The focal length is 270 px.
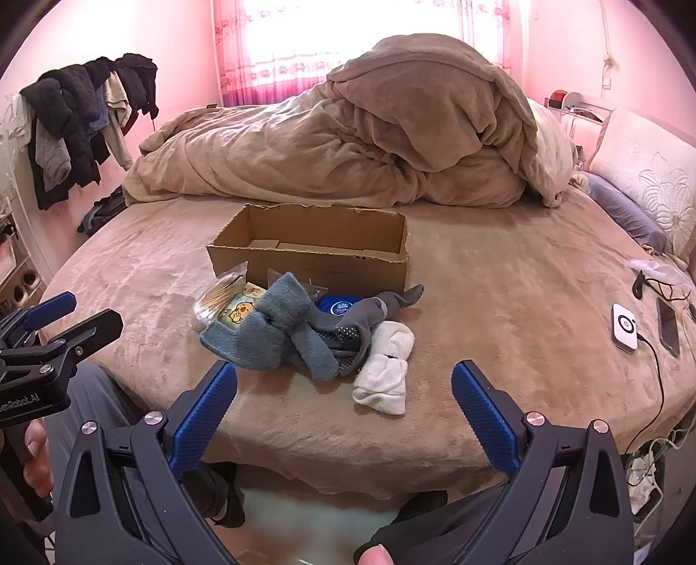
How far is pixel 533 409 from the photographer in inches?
8.28

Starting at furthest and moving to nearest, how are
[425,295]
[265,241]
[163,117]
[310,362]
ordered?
[163,117], [265,241], [425,295], [310,362]

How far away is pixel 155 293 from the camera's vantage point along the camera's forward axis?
35.5 centimetres

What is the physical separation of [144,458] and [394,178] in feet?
1.89

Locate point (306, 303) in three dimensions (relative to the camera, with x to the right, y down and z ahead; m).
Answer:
(-0.036, 0.017, 0.254)

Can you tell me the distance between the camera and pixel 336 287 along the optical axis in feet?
1.04

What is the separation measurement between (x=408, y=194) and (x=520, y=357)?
1.285ft

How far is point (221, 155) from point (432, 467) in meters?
0.72

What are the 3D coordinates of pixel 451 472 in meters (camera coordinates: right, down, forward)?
(0.114, 0.197, 0.215)

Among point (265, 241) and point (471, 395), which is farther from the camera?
point (265, 241)

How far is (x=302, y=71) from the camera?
206.9 cm

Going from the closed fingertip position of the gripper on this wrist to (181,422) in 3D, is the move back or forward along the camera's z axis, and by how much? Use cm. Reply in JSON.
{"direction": "back", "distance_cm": 6.2}

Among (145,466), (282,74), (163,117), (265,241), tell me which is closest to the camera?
(145,466)

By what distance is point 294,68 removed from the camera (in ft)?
6.74

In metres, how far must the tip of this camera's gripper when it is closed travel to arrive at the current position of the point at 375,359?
0.12

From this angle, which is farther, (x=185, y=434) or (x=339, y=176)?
(x=339, y=176)

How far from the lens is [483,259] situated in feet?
1.31

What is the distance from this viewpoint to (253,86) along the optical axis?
2.20 m

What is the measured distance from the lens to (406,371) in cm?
24.0

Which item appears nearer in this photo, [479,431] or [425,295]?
[479,431]

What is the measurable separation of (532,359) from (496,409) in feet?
0.83

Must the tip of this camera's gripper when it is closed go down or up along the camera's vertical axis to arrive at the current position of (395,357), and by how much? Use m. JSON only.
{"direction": "down", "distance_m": 0.032}

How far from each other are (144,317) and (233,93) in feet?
10.08

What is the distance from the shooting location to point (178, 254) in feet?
1.41

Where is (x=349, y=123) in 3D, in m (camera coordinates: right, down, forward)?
(0.014, -0.347, 0.499)

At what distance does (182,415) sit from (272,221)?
1.232 ft

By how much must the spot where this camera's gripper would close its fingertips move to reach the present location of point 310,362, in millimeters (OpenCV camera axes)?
(-32, 36, 115)
